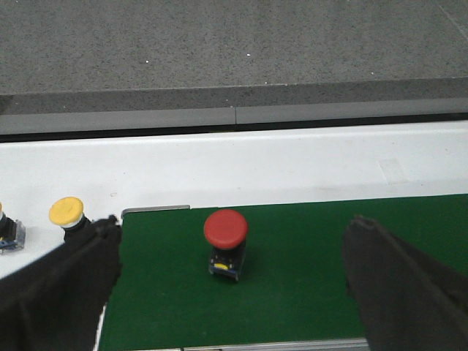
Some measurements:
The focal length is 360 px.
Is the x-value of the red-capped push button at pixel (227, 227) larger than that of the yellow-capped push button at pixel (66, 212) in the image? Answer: Yes
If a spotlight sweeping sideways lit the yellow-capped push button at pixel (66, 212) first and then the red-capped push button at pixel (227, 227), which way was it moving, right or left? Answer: Right
